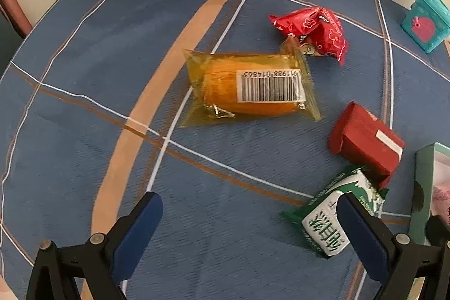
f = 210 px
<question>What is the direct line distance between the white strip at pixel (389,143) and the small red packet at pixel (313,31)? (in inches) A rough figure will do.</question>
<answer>5</answer>
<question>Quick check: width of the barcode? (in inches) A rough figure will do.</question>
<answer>1</answer>
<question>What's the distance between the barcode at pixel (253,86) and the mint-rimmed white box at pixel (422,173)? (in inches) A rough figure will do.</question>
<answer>7</answer>
